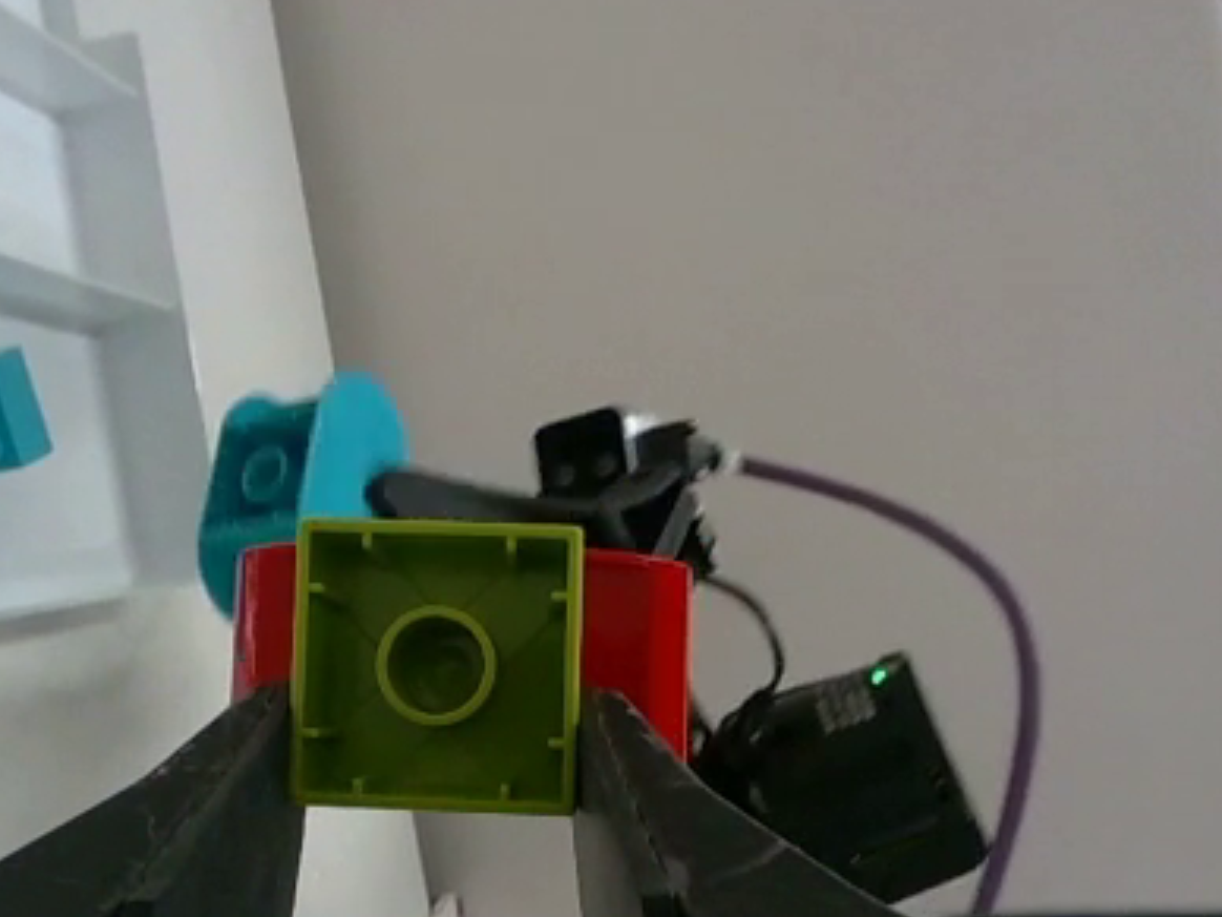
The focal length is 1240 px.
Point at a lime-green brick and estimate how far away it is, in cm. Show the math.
Location: (436, 660)
Edge pixels: (430, 807), (442, 520)
Apparent span = √((442 - 430)² + (807 - 520)²) = 287 px
Real span ≈ 3.2 cm
Distance = focal length × real span / apparent span = 1240 × 3.2 / 287 = 13.8 cm
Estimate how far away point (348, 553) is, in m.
0.14
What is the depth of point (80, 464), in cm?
43.3
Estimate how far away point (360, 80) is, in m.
0.78
